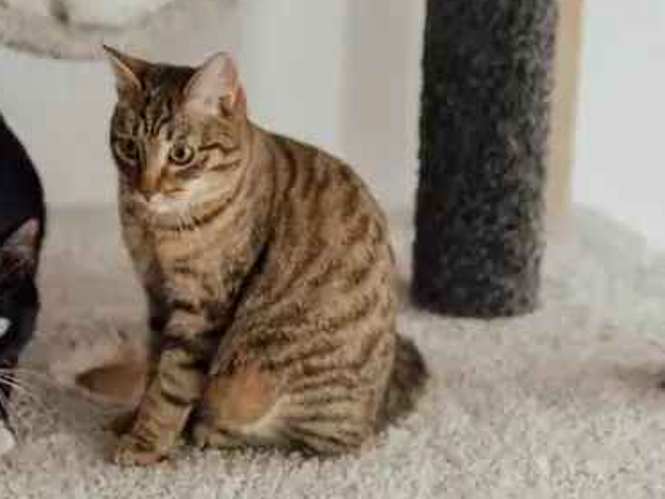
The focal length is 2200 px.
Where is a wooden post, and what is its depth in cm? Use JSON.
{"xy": [569, 25], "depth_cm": 206.1}
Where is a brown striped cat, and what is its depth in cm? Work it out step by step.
Position in the image: (249, 279)
Edges: (163, 65), (317, 455)
Size in pixels = √((317 - 163)² + (455 - 65)²) = 419 px
Actual size ≈ 30.9 cm
Distance from the camera = focal length × actual size / size in pixels = 2200 × 30.9 / 419 = 162.2 cm
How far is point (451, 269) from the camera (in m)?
1.87
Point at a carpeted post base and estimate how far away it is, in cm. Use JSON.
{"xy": [487, 67], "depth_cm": 180.6}
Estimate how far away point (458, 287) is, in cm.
186.7
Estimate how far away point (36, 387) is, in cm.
174.7
